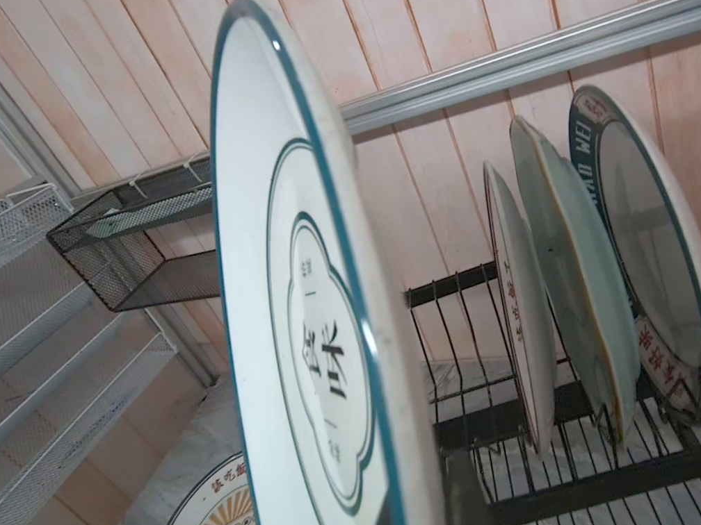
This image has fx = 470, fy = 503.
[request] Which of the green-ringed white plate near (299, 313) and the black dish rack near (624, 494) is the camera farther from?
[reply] The black dish rack.
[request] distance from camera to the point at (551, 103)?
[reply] 45.6 cm.
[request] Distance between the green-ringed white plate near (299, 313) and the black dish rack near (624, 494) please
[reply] 19.3 cm.
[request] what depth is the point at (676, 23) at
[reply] 33.3 cm.
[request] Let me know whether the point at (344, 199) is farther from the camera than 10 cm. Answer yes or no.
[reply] No.
